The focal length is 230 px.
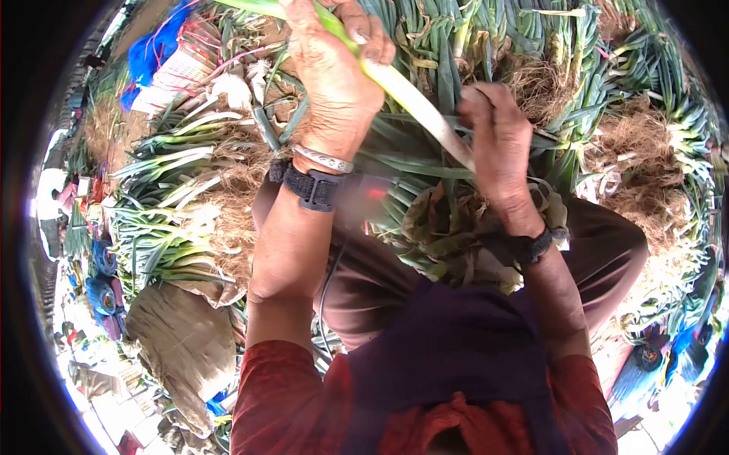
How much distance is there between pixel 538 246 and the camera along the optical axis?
0.21 metres

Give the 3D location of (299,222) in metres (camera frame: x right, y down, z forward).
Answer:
(-0.078, -0.005, 0.203)

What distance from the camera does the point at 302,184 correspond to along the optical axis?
0.611 feet

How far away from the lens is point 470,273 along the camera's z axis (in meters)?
0.51

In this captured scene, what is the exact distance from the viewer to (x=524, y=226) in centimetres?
20.4

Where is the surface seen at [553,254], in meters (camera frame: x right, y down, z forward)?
(0.189, 0.029, 0.212)

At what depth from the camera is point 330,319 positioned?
32.9cm

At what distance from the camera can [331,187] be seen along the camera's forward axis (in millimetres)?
193

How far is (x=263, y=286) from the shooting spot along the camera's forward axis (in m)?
0.23

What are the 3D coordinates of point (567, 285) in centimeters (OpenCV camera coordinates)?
(21.9, 6.8, 21.2)

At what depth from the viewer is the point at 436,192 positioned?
20.67 inches

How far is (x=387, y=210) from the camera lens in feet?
1.93
